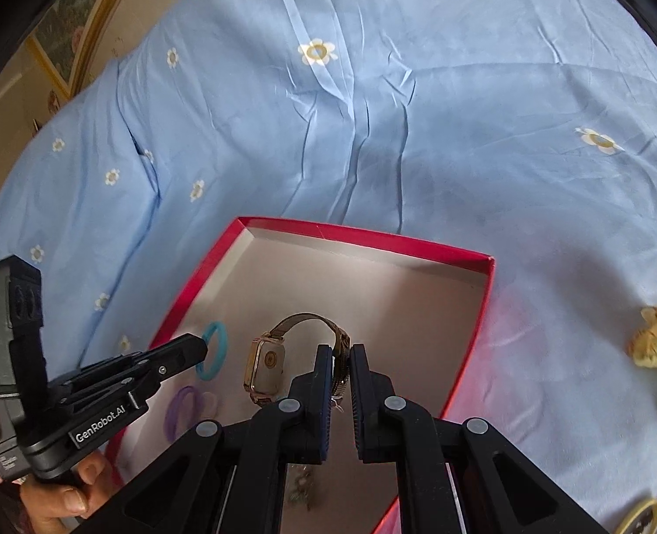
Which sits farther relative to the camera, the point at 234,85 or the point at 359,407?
the point at 234,85

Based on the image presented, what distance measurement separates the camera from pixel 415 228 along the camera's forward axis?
0.598 feet

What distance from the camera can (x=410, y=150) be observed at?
8.43 inches

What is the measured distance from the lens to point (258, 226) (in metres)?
0.225

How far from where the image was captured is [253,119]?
35.0 cm

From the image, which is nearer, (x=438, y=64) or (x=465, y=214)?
(x=465, y=214)

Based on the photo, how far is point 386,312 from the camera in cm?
14.6

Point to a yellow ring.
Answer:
(636,514)

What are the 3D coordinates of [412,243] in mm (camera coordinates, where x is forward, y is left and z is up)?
(141, -45, 13)

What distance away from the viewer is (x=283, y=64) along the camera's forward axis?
0.282 m

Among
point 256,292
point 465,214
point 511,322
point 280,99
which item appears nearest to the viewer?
point 511,322

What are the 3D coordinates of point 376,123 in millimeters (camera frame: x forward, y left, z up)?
(274, -54, 165)

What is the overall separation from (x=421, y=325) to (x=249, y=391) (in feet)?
0.321

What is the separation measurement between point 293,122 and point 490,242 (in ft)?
0.961

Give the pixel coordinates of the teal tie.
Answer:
[214, 350]

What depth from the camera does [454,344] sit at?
11.7cm

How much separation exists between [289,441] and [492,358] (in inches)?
4.01

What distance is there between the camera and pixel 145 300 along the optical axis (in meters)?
0.346

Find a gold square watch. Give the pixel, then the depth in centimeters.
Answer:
(267, 368), 13.8 centimeters

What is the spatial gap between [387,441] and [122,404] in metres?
0.117
